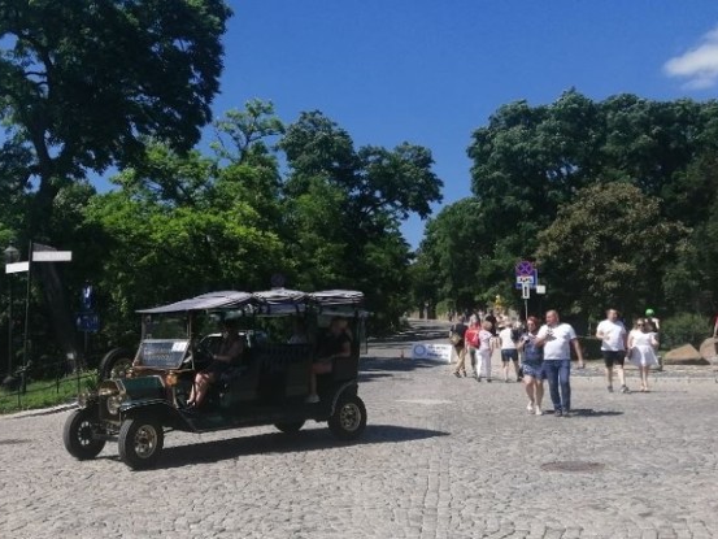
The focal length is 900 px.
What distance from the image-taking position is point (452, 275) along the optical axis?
3090 inches

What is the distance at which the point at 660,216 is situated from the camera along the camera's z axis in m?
45.2

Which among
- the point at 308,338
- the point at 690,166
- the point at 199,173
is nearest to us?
the point at 308,338

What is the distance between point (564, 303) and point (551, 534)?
3879cm

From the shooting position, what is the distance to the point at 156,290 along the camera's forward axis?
29.3 metres

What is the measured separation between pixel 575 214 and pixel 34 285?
2352cm

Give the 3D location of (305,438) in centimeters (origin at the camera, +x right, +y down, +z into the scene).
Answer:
(-84, 267, 1419)

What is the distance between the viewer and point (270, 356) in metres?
13.2

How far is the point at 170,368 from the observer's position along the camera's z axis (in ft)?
41.0

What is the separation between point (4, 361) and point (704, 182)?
121 ft

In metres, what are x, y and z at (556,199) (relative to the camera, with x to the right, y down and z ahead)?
(10.93, -3.88, 49.47)

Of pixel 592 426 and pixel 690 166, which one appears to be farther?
pixel 690 166

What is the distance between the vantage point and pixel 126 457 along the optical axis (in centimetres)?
1141

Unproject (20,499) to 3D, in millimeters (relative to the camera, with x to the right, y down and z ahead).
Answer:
(-3674, 2492, 9795)

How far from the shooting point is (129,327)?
34.8 metres

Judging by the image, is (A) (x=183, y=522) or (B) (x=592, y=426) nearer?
(A) (x=183, y=522)

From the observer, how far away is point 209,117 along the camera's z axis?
111 feet

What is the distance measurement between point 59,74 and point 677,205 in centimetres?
3249

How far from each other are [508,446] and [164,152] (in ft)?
84.6

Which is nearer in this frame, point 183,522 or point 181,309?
point 183,522

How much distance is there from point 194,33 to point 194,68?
1.29 metres

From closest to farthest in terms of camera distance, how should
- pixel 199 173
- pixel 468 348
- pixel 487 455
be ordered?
pixel 487 455 → pixel 468 348 → pixel 199 173

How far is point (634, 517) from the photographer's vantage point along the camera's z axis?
801 cm
